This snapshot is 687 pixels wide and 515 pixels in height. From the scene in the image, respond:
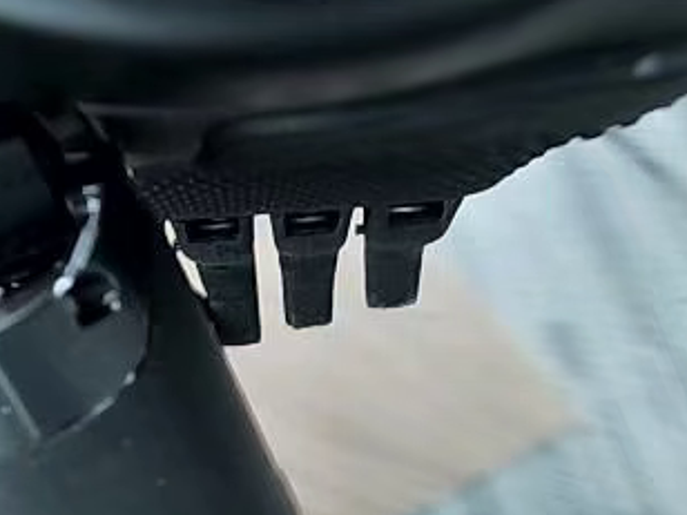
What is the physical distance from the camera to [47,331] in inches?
2.52

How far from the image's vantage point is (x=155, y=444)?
74 mm

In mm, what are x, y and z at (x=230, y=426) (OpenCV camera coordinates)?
(-14, 22, 85)

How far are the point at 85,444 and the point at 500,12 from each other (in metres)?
0.056

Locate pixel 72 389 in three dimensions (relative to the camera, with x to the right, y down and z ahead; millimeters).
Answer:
(-28, 14, 67)

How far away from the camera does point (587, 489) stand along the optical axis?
0.689m

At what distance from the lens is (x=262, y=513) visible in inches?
3.51

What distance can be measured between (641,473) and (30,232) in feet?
2.365

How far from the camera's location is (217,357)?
0.273 feet

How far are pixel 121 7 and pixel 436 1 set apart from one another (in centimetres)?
2.3

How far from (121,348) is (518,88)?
0.146 feet

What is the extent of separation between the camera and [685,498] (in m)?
0.653

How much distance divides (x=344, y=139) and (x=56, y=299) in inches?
1.26

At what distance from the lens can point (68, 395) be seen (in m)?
0.067

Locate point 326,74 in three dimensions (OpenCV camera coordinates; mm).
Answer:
(-2, -14, 59)

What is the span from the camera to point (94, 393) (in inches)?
2.67

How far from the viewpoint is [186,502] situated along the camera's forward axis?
0.078 meters
